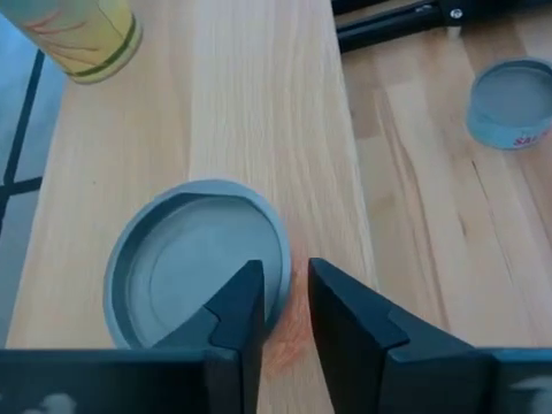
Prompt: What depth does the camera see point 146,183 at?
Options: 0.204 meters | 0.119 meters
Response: 0.204 meters

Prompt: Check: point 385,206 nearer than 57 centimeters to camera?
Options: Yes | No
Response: Yes

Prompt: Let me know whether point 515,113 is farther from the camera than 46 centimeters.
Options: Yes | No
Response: No

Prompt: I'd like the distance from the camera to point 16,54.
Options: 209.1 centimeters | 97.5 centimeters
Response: 209.1 centimeters

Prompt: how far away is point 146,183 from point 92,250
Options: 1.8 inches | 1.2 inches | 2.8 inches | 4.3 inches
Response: 1.8 inches

